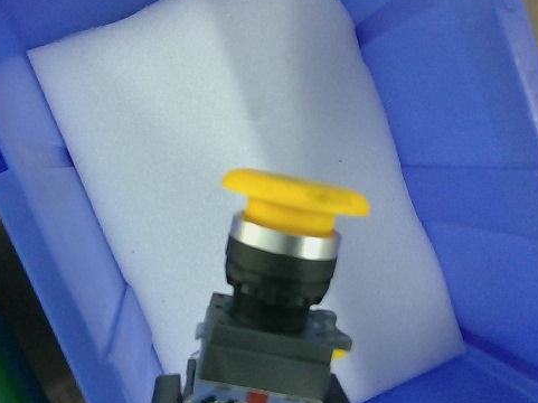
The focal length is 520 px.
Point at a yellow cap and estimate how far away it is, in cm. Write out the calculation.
Position in the image: (290, 205)
Edge pixels: (287, 233), (299, 178)
Span in pixels = √((299 - 287)² + (233 - 178)²) = 56 px
Actual span ≈ 1.4 cm
Distance = focal length × actual span / span in pixels = 520 × 1.4 / 56 = 13.0 cm
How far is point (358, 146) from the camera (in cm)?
29.9
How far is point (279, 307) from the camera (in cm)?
13.6
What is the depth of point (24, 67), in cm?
25.8
